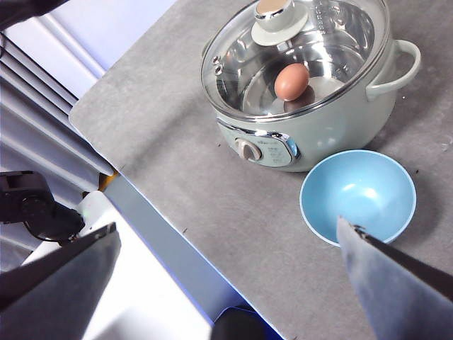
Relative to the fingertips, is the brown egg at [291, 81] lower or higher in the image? Higher
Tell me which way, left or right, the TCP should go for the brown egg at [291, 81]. Right
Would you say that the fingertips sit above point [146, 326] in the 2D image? Yes
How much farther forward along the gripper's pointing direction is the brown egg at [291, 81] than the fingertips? About 13.3 in
